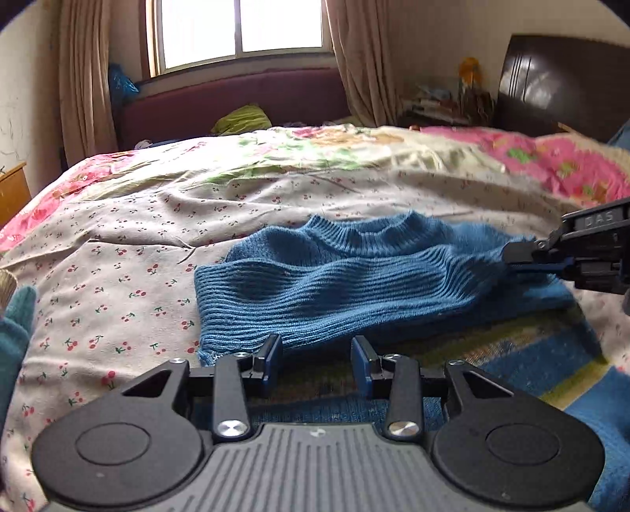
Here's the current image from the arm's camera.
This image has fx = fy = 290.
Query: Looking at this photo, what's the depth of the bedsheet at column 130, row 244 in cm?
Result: About 31.1cm
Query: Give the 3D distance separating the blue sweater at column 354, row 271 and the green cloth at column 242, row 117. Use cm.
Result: About 175.7cm
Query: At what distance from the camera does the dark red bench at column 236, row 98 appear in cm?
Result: About 167.1cm
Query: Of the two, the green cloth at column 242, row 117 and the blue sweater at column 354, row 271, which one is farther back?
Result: The green cloth
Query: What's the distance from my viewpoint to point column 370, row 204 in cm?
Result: About 38.9cm
